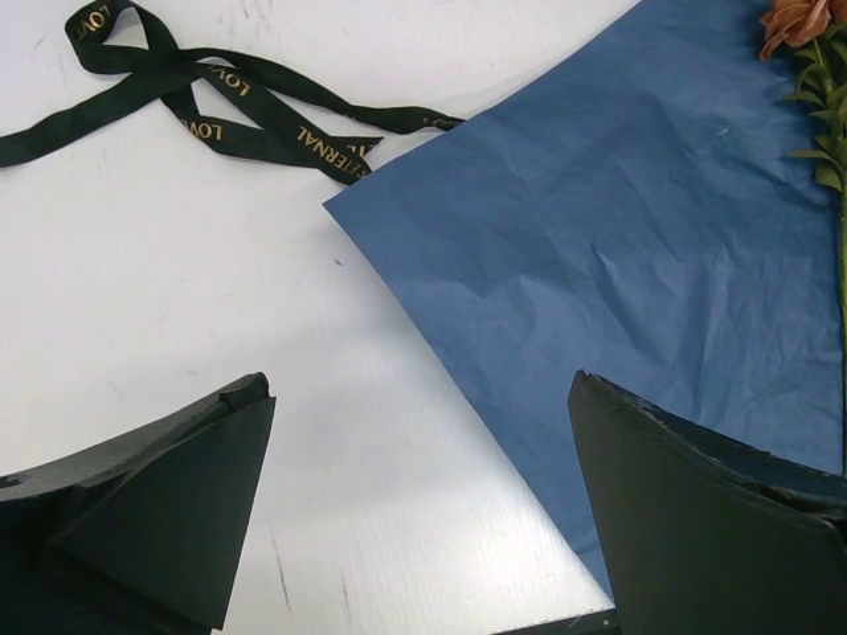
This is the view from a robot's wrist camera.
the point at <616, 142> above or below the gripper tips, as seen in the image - Above
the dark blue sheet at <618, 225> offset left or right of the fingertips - Right by 13 cm
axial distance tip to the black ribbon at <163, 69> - 30 cm
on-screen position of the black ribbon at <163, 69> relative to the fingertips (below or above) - Above
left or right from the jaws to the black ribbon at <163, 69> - Left
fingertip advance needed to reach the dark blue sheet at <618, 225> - 19 cm
